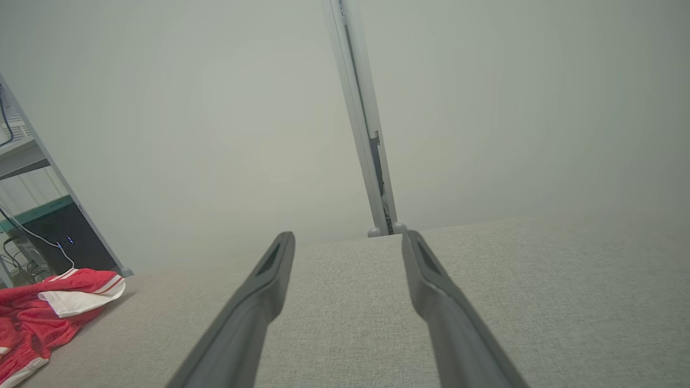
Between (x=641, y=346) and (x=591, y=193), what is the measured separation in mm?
604

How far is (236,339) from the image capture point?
0.063 metres

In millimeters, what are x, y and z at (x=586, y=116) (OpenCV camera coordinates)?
(535, -220, 569)

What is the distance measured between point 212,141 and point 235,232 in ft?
0.934

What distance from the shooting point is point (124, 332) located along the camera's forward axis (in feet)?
1.229

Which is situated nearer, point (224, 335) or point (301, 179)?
point (224, 335)

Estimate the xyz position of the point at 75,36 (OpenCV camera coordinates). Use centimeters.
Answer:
(-69.9, -46.7, 65.1)

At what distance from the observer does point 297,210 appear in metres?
0.782

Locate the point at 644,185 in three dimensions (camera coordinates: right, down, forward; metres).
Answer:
(0.720, -0.073, 0.607)

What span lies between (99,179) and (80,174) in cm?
7.6

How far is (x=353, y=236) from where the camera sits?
2.597ft

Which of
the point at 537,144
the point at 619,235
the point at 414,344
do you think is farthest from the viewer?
the point at 537,144

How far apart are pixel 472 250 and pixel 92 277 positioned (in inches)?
24.45

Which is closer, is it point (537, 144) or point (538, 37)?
point (538, 37)

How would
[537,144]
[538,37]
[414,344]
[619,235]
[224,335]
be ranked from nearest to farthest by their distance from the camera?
[224,335] < [414,344] < [619,235] < [538,37] < [537,144]

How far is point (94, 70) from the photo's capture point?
68.6cm

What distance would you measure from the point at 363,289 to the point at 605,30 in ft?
2.287

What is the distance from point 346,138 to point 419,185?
226 mm

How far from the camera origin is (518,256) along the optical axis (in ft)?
1.068

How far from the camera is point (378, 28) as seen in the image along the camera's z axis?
566 mm

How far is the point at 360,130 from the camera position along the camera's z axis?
66.3cm

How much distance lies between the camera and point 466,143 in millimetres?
639

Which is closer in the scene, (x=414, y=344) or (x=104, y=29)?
(x=414, y=344)
